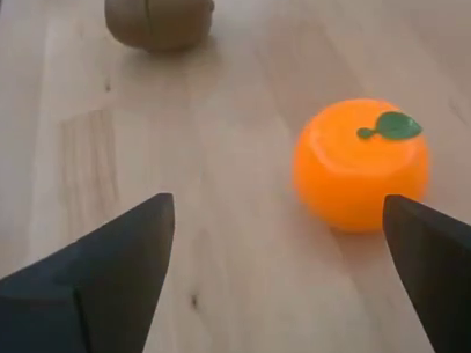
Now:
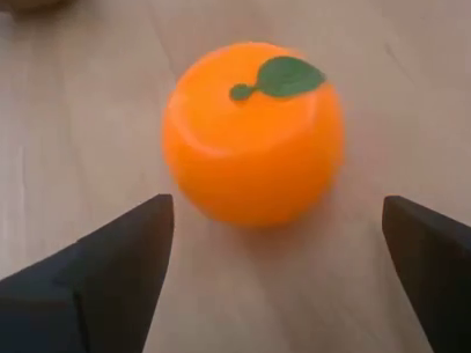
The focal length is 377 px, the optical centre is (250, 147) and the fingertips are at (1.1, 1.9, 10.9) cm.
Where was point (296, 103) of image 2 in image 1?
[402, 145]
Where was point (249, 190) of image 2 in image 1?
[364, 202]
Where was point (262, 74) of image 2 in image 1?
[379, 122]
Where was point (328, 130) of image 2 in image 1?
[422, 165]
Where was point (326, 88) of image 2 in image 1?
[422, 137]
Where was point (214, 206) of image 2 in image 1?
[332, 211]
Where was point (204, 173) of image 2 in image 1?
[333, 187]
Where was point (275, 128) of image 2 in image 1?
[388, 160]
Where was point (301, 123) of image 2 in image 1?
[405, 159]
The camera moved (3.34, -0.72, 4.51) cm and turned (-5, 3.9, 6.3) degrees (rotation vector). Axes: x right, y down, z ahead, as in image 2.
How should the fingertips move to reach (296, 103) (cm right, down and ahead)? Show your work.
In image 1: (402, 145)
Lens distortion: small
With the camera's turn undone = (402, 145) rotated by (5, -3.9, -6.3) degrees = (371, 97)
Disparity in x = 371 - 296 = 75 px
Pixels from centre = 371 - 250 = 121 px
Depth = (focal length * move right - pixels from centre * move ahead) / disparity = (377 * 3.34 - 121 * 4.51) / 75 = (1259.18 - 545.71) / 75 = 713.47 / 75 = 9.5 cm
Right of the camera = (x - centre x) * depth / focal length = (296 - 250) * 9.5 / 377 = 1.2 cm
Down from the camera = (y - centre y) * depth / focal length = (103 - 147) * 9.5 / 377 = -1.1 cm
From the fingertips = (right, down, depth) - fingertips = (1.2, -1.1, 9.5) - (1.1, 1.9, 10.9) = (0.1, -3.0, -1.4) cm
Between the fingers? no
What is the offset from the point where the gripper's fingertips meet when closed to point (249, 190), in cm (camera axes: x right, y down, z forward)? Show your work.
In image 1: (364, 202)
Lens distortion: small
With the camera's turn undone = (364, 202) rotated by (5, -3.9, -6.3) degrees = (339, 157)
Disparity in x = 339 - 249 = 90 px
Pixels from centre = 339 - 250 = 89 px
Depth = (focal length * move right - pixels from centre * move ahead) / disparity = (377 * 3.34 - 89 * 4.51) / 90 = (1259.18 - 401.39) / 90 = 857.79 / 90 = 9.5 cm
Right of the camera = (x - centre x) * depth / focal length = (249 - 250) * 9.5 / 377 = 0.0 cm
Down from the camera = (y - centre y) * depth / focal length = (190 - 147) * 9.5 / 377 = 1.1 cm
From the fingertips = (right, down, depth) - fingertips = (0.0, 1.1, 9.5) - (1.1, 1.9, 10.9) = (-1.1, -0.8, -1.4) cm
Between the fingers? maybe
